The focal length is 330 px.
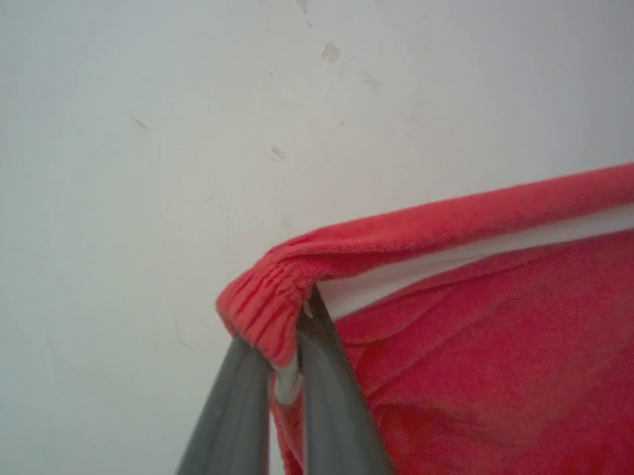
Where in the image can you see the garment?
(536, 344)

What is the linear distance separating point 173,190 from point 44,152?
0.112 meters

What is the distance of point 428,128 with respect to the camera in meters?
0.336

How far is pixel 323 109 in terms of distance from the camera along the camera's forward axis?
0.308 metres

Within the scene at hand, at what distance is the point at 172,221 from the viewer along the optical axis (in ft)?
1.022

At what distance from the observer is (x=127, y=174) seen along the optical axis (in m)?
0.294

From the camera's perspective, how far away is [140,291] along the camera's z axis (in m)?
0.322

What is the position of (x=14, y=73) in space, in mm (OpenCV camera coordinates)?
(-255, -139, 245)

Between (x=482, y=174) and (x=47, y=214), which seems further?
(x=482, y=174)

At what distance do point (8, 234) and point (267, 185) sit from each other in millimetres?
250

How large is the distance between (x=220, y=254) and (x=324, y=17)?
0.799 feet

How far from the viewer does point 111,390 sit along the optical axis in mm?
351

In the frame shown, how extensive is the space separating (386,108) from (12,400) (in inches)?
20.23

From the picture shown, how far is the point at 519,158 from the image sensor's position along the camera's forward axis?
1.205 feet

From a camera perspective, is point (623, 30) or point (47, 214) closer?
point (47, 214)

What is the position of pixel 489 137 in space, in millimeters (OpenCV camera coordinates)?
(186, -108, 356)

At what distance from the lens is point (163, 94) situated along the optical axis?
0.921 ft
